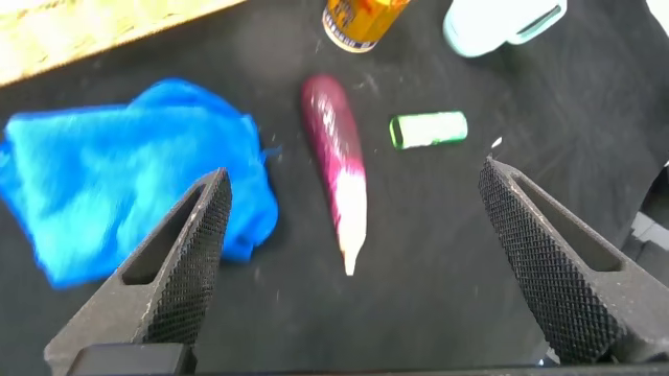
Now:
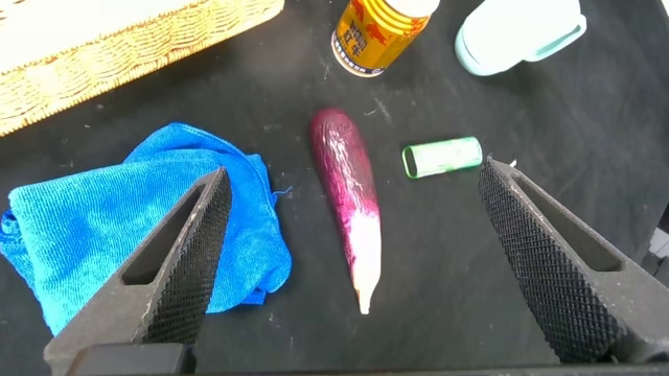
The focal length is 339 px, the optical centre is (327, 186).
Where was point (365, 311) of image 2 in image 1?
[350, 272]
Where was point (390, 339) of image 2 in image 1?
[375, 301]
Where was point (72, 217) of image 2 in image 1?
[68, 154]
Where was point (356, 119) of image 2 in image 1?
[346, 90]
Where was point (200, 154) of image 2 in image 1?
[194, 109]
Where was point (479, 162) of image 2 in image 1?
[463, 138]
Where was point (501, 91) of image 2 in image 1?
[487, 73]
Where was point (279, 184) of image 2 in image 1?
[269, 143]
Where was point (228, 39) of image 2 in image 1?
[223, 8]
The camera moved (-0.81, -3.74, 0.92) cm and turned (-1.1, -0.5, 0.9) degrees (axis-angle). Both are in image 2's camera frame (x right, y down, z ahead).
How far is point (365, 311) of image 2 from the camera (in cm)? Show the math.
Match in image 1: (350, 272)
Lens distortion: small
Without the rotation = (350, 272) rotated by (1.1, 0.5, -0.9) degrees = (354, 265)
Shift in y = 265 − 311 = -46 px
Pixels from centre = 265 − 186 = 79 px
Depth = (focal length × move down − pixels from centre × move ahead) / shift = (339 × (-3.74) − 79 × 0.92) / (-46) = (-1267.86 − 72.68) / (-46) = -1340.54 / (-46) = 29.1 cm
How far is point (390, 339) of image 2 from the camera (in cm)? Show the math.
Match in image 1: (375, 301)
Lens distortion: small
Without the rotation = (375, 301) rotated by (1.1, 0.5, -0.9) degrees = (379, 293)
Shift in y = 293 − 339 = -46 px
Pixels from centre = 293 − 186 = 107 px
Depth = (focal length × move down − pixels from centre × move ahead) / shift = (339 × (-3.74) − 107 × 0.92) / (-46) = (-1267.86 − 98.44) / (-46) = -1366.3 / (-46) = 29.7 cm
